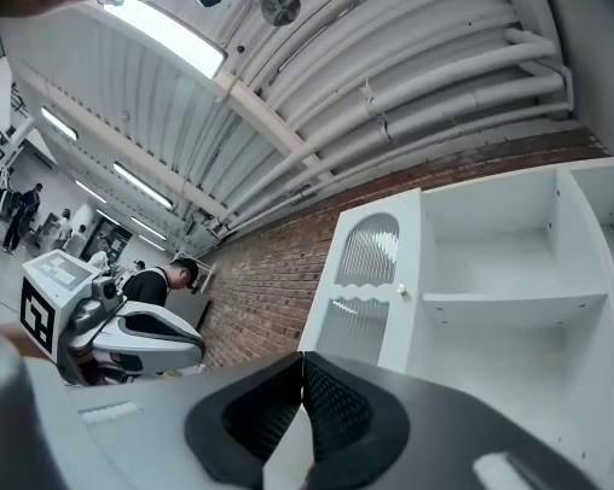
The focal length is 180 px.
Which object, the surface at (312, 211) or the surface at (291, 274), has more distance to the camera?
surface at (312, 211)
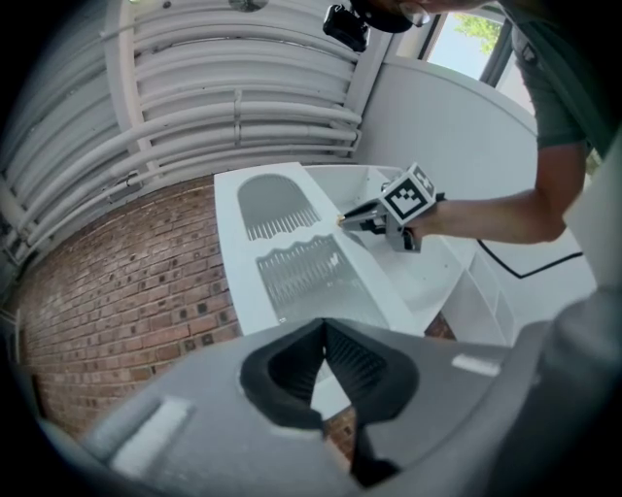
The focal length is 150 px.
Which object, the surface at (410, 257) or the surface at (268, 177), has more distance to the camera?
surface at (410, 257)
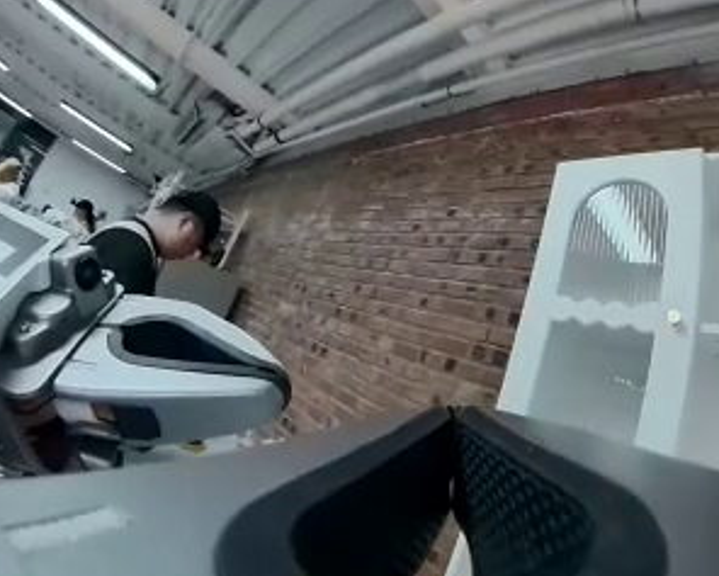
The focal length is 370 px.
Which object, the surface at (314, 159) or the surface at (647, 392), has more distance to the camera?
surface at (314, 159)
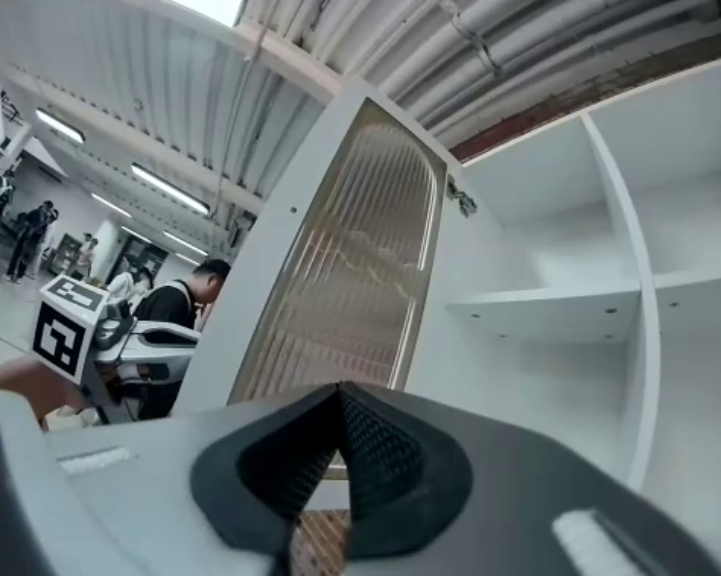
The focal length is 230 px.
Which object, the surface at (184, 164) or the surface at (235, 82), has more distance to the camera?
surface at (184, 164)
